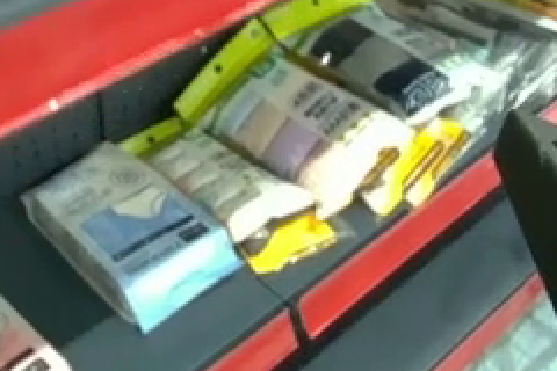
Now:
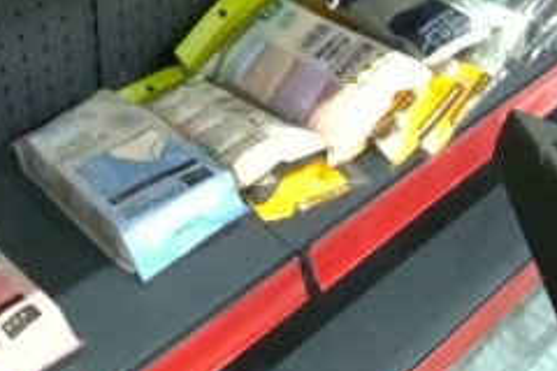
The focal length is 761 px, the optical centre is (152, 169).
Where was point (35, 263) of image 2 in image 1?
[43, 315]
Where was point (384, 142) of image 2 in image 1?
[370, 195]
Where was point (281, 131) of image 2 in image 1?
[273, 187]
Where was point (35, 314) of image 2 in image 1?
[45, 367]
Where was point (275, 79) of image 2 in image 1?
[267, 136]
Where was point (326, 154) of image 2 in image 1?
[314, 209]
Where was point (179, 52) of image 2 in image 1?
[178, 105]
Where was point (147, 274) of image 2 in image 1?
[147, 326]
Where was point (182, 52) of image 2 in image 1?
[180, 105]
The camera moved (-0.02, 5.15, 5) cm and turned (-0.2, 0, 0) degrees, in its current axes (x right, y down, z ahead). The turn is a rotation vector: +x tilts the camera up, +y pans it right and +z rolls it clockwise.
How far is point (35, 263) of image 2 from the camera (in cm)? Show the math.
Match in image 1: (43, 315)
Lens distortion: small
With the camera's turn undone = (43, 315) rotated by (0.2, 0, 0) degrees = (43, 312)
Parallax in y = 312 - 263 = 49 px
Pixels from centre = 312 - 169 = 143 px
Depth = (focal length * move down - pixels from centre * move ahead) / parallax = (761 * 5.15 - 143 * 5) / 49 = (3919.15 - 715) / 49 = 3204.15 / 49 = 65.4 cm
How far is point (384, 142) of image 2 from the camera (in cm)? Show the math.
Match in image 1: (370, 195)
Lens distortion: small
With the camera's turn undone = (370, 195) rotated by (0.2, 0, 0) degrees = (370, 192)
Parallax in y = 192 - 142 = 50 px
Pixels from centre = 192 - 169 = 23 px
Depth = (focal length * move down - pixels from centre * move ahead) / parallax = (761 * 5.15 - 23 * 5) / 50 = (3919.15 - 115) / 50 = 3804.15 / 50 = 76.1 cm
